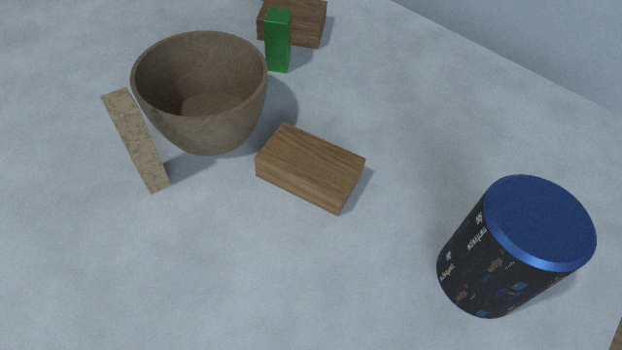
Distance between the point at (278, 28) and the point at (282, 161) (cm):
16.7
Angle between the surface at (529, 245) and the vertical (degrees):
90
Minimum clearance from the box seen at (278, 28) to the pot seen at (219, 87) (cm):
4.1
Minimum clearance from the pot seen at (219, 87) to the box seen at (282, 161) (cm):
2.3
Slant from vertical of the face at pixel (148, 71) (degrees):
6
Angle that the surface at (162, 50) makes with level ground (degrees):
86
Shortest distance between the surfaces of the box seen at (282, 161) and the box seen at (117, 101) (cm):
8.3
